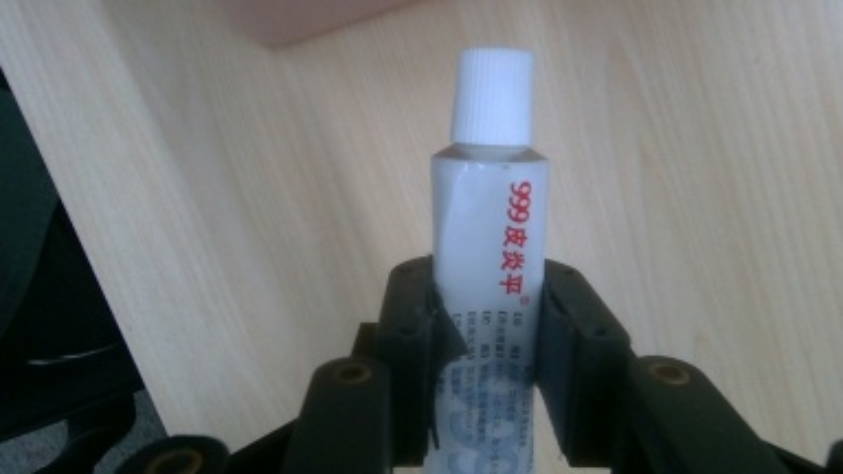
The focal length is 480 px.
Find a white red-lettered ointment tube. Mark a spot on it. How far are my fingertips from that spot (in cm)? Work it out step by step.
Where the fingertips would meet: at (473, 291), depth ≈ 11.2 cm
White red-lettered ointment tube: at (481, 251), depth ≈ 8.6 cm
Forward = object depth − fingertip depth = 8.6 − 11.2 = -2.6 cm
Right of the fingertips ≈ -0.1 cm
Down from the fingertips ≈ -0.9 cm
Distance = √(forward² + right² + down²) = √((-2.6)² + (-0.1)² + (-0.9)²) = 2.8 cm
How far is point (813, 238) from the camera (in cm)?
23.9
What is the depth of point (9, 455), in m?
0.87
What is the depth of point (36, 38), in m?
0.20
